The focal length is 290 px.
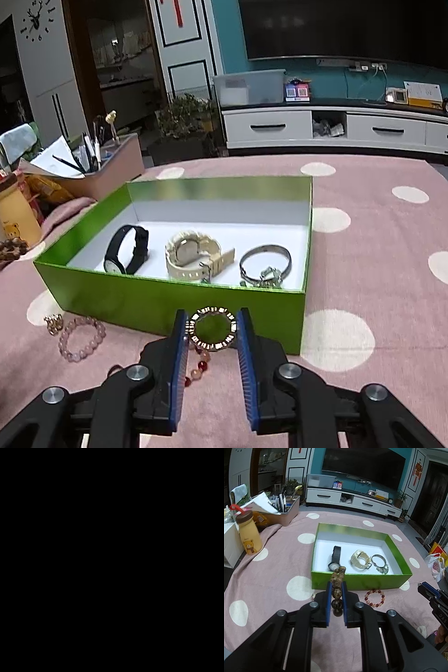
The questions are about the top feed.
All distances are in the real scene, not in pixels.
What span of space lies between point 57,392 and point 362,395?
8.2 centimetres

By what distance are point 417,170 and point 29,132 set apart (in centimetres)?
96.7

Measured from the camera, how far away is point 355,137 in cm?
171.8

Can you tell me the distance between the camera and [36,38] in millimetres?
1995

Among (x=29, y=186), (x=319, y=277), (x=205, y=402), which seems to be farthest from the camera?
(x=29, y=186)

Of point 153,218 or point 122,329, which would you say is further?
point 153,218

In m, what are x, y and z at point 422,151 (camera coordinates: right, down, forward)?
(1.394, -0.535, 1.607)

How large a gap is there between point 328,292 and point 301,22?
2.069m

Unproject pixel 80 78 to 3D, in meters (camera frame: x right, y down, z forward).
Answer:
(-1.355, -1.429, 2.230)

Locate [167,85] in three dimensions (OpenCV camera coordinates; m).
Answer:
(-0.451, -1.141, 2.106)

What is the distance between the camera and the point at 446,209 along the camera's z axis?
36.1cm

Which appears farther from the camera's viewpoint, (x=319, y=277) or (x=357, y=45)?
(x=357, y=45)

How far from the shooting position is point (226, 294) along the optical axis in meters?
0.191

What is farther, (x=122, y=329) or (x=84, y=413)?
(x=122, y=329)

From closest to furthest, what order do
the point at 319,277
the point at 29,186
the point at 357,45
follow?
the point at 319,277
the point at 29,186
the point at 357,45

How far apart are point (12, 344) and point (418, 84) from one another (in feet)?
8.187

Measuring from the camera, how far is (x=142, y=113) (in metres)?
3.589

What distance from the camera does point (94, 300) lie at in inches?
9.84

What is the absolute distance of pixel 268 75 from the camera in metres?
1.662

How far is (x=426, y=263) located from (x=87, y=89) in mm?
2929

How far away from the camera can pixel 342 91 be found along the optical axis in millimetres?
1847

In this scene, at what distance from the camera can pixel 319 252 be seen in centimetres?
32.3

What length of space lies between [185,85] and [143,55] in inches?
84.64
